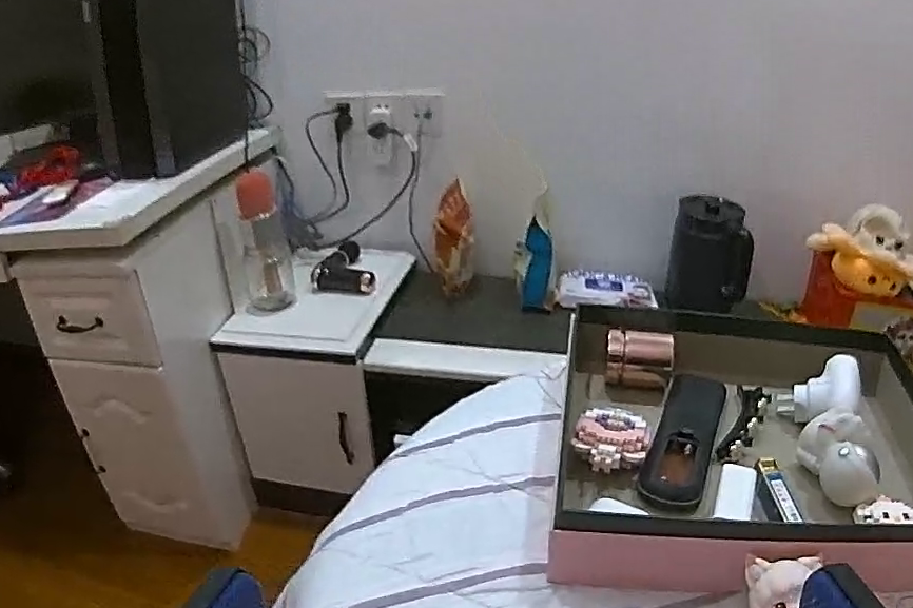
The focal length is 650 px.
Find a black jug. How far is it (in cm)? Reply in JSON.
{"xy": [708, 271], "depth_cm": 116.4}
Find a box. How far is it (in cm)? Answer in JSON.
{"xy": [674, 552], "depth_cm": 34.5}
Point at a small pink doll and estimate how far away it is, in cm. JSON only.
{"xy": [773, 585], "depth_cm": 32.1}
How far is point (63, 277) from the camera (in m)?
0.860
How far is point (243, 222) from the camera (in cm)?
107.2
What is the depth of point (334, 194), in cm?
131.9
